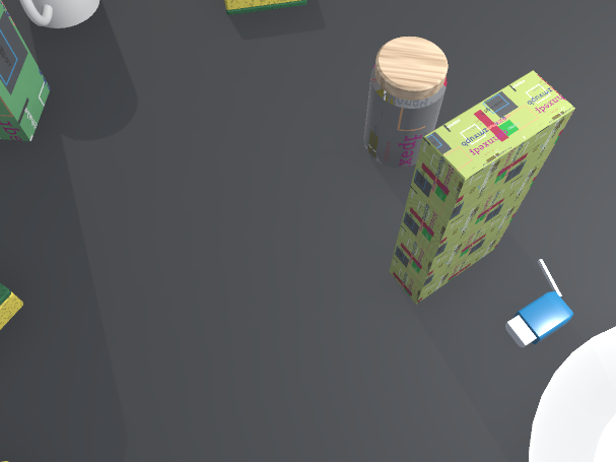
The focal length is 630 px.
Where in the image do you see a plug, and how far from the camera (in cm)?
(539,319), 49.2 cm

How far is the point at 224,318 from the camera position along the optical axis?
514 millimetres

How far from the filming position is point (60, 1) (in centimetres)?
64.0

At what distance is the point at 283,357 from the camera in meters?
0.497

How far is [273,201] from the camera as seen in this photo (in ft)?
1.857

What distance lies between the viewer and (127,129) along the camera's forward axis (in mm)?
605

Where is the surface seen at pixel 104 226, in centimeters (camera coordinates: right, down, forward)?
(-17.8, -0.3, 55.5)

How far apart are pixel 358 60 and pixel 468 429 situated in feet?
1.238

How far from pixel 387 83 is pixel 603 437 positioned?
1.040 feet

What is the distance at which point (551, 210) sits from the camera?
0.559m

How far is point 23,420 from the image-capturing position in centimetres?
47.7

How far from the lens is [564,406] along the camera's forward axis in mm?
459

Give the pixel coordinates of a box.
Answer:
(474,182)

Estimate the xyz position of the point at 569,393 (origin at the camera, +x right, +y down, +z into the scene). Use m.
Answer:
(0.198, 0.123, 0.463)
